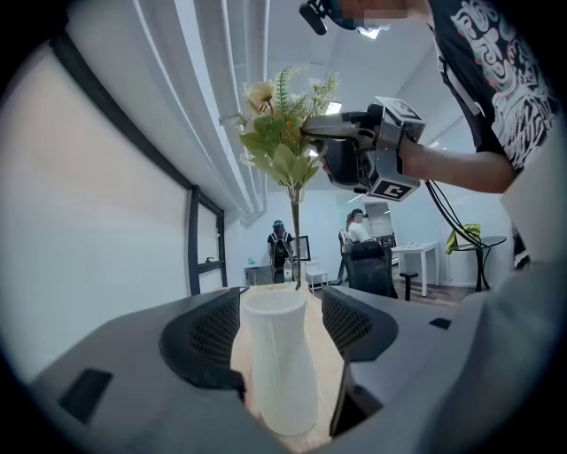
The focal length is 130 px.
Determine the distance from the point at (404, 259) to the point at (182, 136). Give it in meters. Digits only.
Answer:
4.01
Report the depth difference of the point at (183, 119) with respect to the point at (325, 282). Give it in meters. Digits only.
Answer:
-2.47
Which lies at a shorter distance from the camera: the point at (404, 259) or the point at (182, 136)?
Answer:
point at (182, 136)
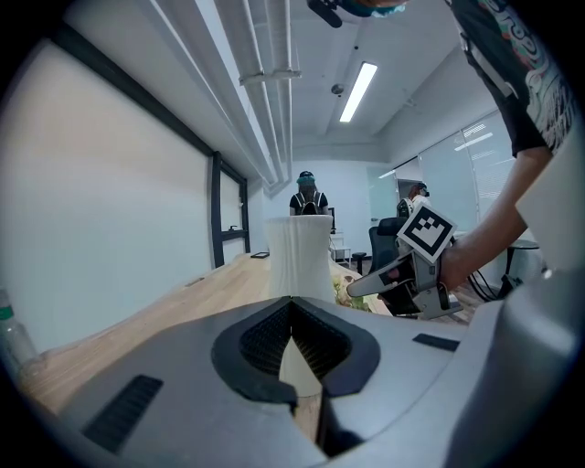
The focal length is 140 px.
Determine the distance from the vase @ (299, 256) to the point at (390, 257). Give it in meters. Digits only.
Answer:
1.43
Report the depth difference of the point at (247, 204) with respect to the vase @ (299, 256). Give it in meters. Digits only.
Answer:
2.10
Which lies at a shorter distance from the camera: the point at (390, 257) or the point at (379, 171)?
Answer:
point at (390, 257)
